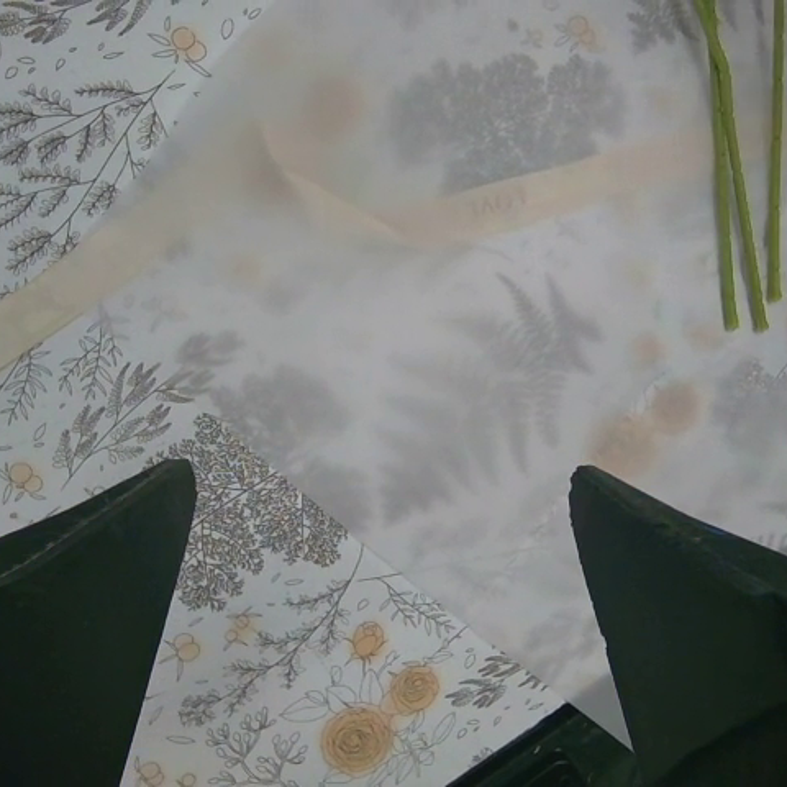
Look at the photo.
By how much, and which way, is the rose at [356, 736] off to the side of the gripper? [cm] left: 1.4cm
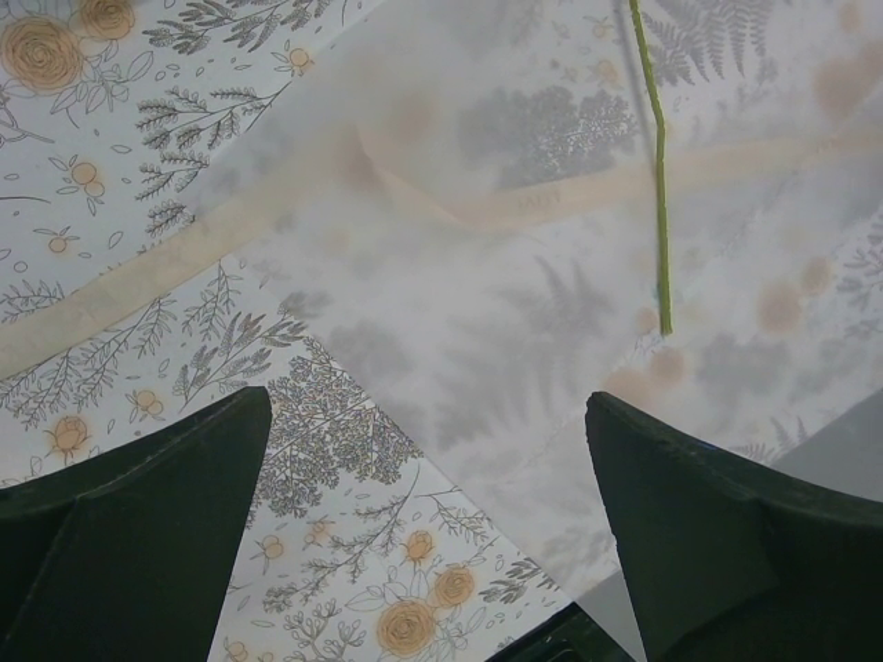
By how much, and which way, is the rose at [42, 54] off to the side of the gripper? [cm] left: 21.1cm
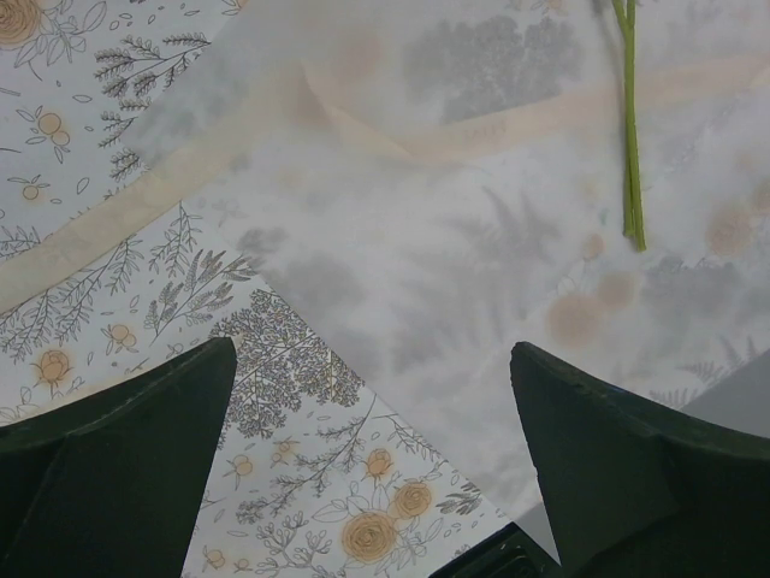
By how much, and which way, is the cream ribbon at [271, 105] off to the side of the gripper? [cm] left: 6.6cm
